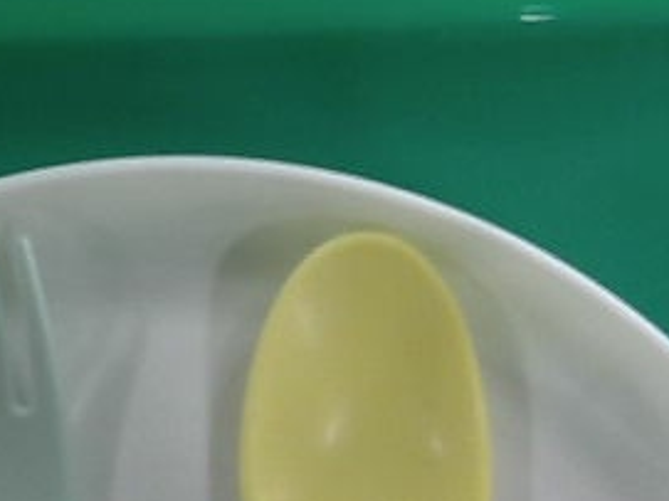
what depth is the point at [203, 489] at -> I'd say 15.8 cm.
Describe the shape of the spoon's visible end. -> It is a rounded oval that narrows toward the top.
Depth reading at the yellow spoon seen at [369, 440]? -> About 15.3 cm.
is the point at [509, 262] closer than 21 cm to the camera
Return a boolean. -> True
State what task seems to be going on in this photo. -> The robot may be handling or sorting utensils in a dish, though no action is clearly visible.
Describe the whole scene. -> A yellow spoon lies in a white dish with a curved rim, and part of a pale bluish-green utensil with a slot shows at the left edge. Behind the dish is a smooth green surface with a small bright glint near the top. The picture is a slightly blurry close-up.
